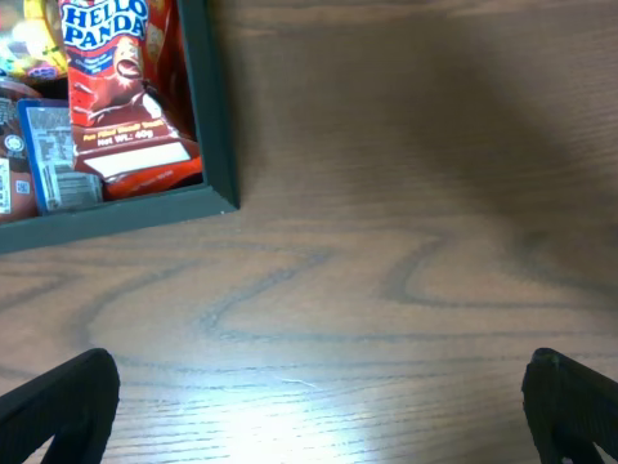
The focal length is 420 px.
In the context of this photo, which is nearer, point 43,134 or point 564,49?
point 43,134

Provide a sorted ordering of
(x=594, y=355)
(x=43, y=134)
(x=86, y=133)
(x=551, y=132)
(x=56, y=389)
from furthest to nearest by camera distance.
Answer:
(x=551, y=132) > (x=594, y=355) > (x=43, y=134) > (x=86, y=133) > (x=56, y=389)

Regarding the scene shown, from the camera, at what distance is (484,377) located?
0.295 m

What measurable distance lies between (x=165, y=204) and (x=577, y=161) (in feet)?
0.988

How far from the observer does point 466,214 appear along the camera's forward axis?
0.311 metres

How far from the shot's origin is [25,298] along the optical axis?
12.42 inches

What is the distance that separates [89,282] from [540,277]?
1.098ft

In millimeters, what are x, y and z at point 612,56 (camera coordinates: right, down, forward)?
(242, -140, 323)

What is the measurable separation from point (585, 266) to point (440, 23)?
219 millimetres

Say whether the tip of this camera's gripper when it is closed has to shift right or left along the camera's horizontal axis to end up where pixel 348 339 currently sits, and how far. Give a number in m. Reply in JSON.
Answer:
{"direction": "right", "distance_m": 0.026}

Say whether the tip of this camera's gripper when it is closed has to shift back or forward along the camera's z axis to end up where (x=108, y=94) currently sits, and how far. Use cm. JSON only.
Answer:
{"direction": "forward", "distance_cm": 13.8}

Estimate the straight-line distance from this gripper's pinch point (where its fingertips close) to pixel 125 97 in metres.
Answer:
0.202

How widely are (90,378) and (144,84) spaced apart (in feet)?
0.616

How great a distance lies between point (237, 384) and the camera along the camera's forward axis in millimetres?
301

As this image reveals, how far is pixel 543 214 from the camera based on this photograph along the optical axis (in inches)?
12.15

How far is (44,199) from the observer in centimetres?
27.0

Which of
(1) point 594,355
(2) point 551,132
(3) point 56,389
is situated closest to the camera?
(3) point 56,389

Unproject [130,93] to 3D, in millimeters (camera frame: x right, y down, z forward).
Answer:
(-98, -76, 230)

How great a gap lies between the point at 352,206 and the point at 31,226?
208mm

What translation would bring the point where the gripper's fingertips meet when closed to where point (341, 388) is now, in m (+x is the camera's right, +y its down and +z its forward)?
(0.021, 0.077, 0.203)

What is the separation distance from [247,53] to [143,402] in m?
0.277

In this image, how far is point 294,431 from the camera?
0.296 meters

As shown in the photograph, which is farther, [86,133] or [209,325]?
[209,325]

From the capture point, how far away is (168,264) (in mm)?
315

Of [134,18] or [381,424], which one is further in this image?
[381,424]

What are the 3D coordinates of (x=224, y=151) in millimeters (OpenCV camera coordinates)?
(-60, -58, 300)

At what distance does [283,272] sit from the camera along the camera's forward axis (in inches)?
12.23
